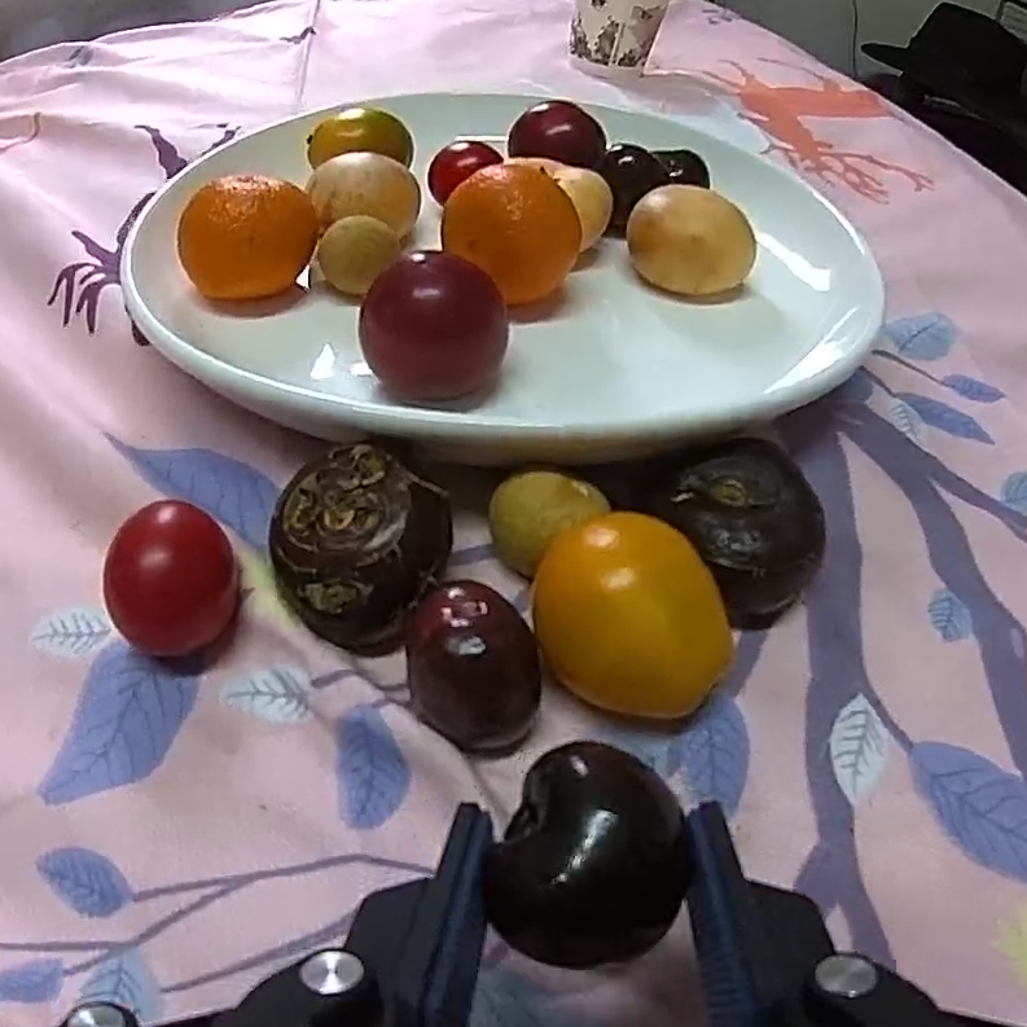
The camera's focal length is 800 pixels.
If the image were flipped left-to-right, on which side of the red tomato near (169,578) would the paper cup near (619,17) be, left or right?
left

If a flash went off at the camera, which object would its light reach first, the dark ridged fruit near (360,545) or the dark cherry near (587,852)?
the dark cherry

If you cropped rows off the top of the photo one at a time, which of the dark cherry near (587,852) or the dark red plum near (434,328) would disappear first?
the dark red plum

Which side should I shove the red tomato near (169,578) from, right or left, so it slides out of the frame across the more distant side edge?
left

